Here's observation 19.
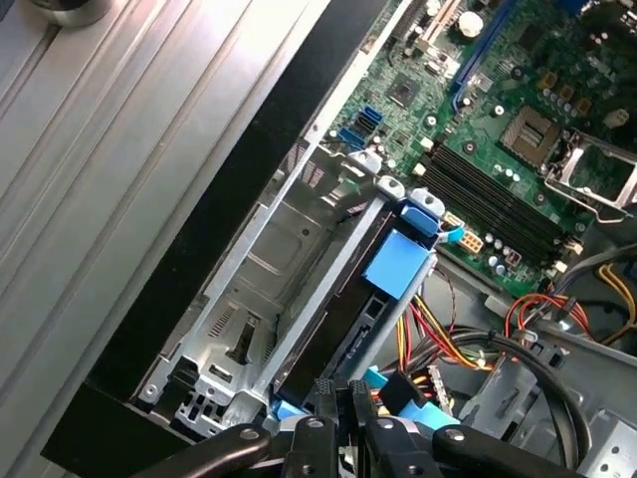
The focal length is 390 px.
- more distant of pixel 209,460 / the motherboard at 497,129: the motherboard at 497,129
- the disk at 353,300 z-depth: 18.1 cm
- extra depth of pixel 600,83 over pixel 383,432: 22.2 cm
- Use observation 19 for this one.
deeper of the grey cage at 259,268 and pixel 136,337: the grey cage at 259,268
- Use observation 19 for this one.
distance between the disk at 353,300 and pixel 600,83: 31.0 cm
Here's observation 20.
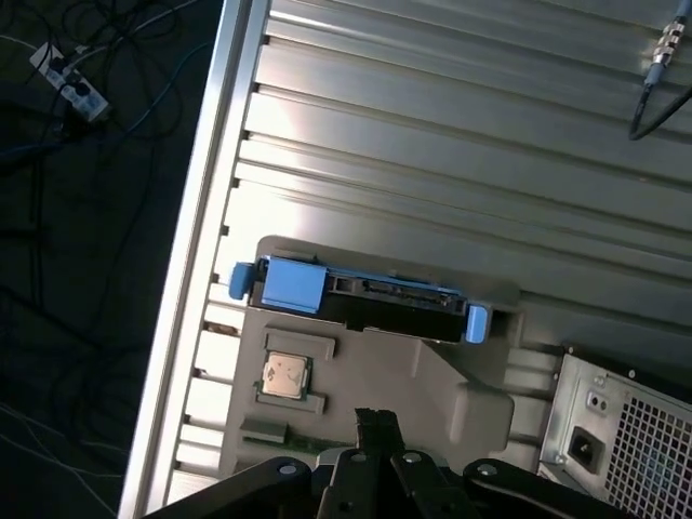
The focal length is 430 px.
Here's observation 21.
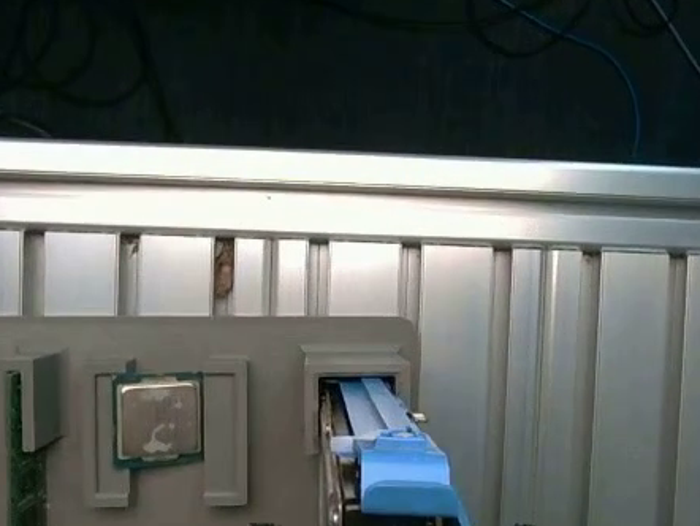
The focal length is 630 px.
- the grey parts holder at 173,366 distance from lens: 25.5 cm
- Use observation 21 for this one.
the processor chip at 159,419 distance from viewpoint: 24.7 cm
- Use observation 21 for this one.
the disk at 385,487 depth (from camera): 11.1 cm
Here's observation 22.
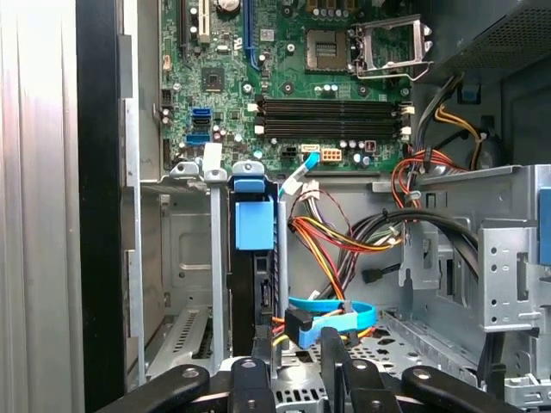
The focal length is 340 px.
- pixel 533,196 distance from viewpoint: 19.8 cm
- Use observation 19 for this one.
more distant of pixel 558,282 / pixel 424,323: pixel 558,282
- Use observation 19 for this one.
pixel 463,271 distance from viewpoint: 33.4 cm
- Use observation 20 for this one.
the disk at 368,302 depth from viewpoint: 19.7 cm
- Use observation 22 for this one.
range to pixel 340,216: 34.6 cm
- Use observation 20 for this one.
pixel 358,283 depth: 19.8 cm
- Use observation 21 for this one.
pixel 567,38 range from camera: 111.1 cm
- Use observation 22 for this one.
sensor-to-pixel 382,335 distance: 30.1 cm
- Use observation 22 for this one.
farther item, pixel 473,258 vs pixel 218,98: pixel 218,98
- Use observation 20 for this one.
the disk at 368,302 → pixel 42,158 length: 124.6 cm
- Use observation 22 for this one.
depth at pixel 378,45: 33.4 cm
